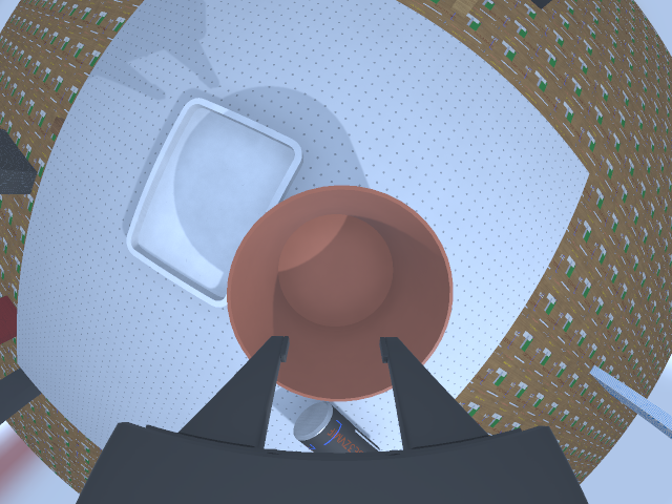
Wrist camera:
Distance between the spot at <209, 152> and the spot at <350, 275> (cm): 22
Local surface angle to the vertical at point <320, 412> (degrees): 0
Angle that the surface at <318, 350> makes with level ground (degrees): 81
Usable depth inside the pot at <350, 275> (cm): 12
